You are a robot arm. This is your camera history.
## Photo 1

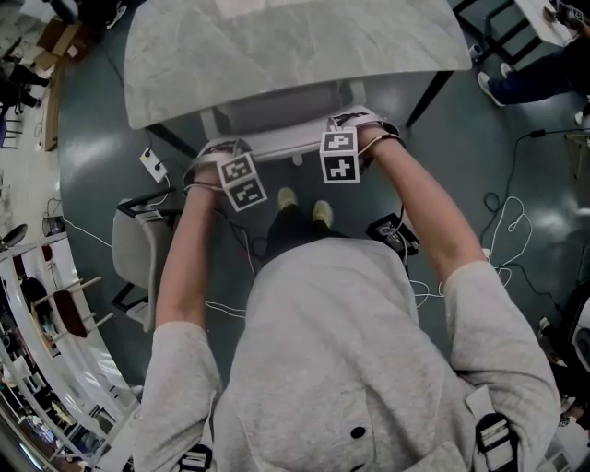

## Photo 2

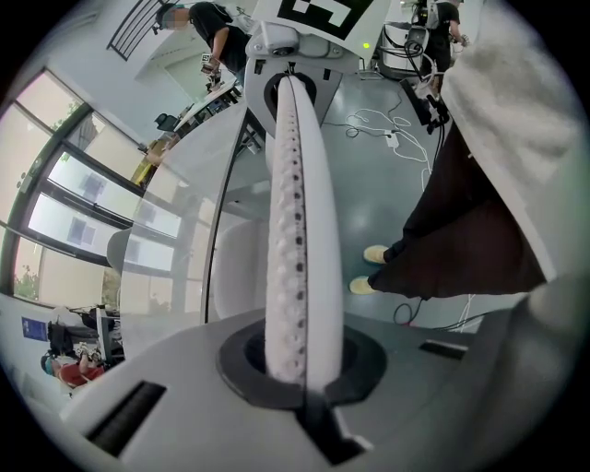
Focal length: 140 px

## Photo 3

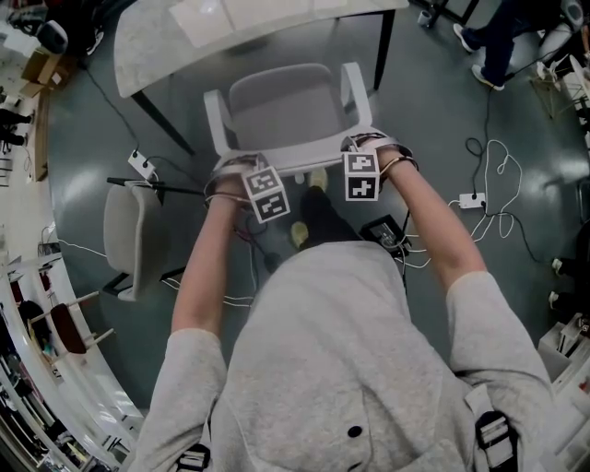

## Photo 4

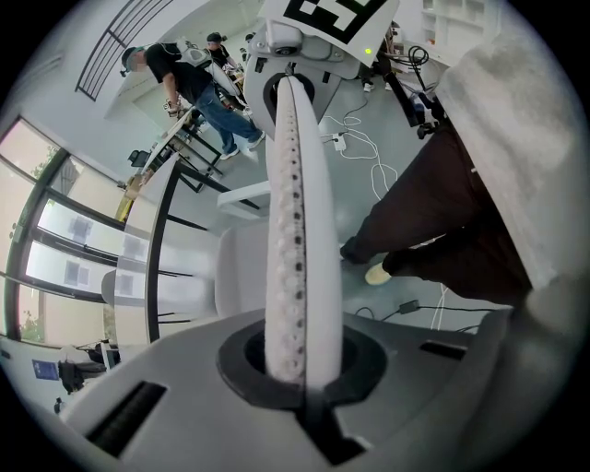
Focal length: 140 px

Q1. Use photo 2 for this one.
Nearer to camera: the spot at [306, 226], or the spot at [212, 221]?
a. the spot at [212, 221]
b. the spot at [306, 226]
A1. b. the spot at [306, 226]

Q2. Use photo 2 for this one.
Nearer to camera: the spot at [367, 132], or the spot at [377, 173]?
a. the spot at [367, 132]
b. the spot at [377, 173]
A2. b. the spot at [377, 173]

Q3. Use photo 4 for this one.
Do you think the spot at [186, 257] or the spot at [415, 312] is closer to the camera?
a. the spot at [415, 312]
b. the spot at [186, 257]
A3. a. the spot at [415, 312]

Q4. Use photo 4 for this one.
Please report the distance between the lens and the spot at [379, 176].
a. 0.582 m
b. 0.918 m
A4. b. 0.918 m

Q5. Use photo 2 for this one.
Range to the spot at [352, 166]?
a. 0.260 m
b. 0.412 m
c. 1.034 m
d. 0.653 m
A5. c. 1.034 m

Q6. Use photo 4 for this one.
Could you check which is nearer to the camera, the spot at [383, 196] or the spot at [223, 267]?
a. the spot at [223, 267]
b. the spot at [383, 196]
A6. a. the spot at [223, 267]

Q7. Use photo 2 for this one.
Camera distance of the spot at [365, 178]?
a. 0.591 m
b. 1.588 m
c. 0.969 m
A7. c. 0.969 m

